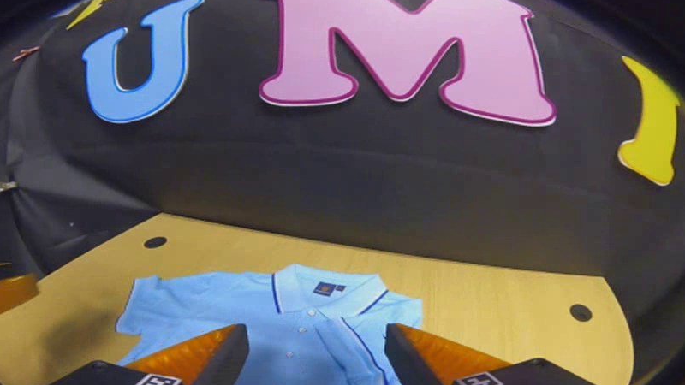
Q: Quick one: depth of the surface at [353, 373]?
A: About 22.9 cm.
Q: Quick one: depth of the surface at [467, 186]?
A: About 36.1 cm.
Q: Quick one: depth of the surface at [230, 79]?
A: About 32.2 cm.
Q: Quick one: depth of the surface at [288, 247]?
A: About 49.7 cm.
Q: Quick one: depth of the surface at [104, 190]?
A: About 42.8 cm.
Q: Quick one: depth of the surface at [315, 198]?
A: About 44.9 cm.
